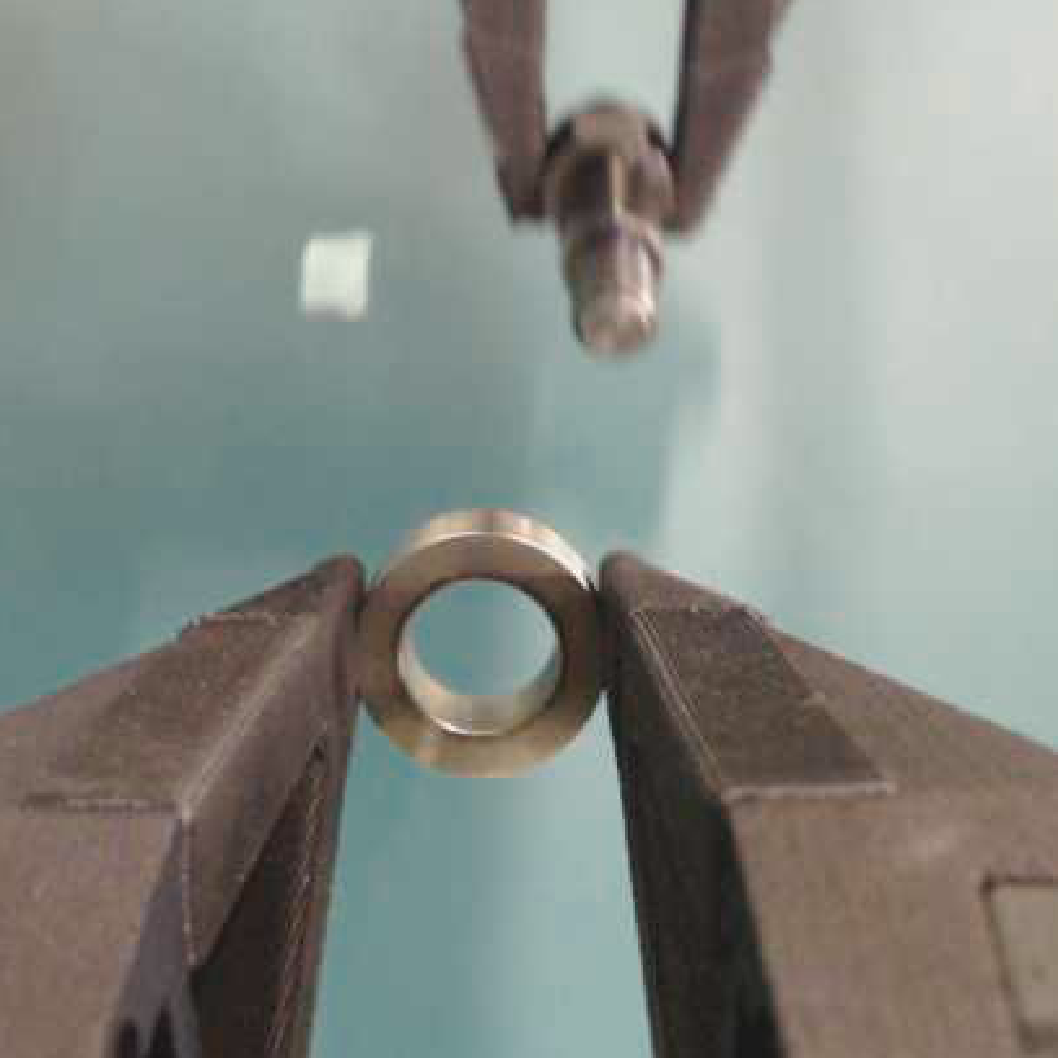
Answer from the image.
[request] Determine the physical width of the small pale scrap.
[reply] approx. 0.5 inches
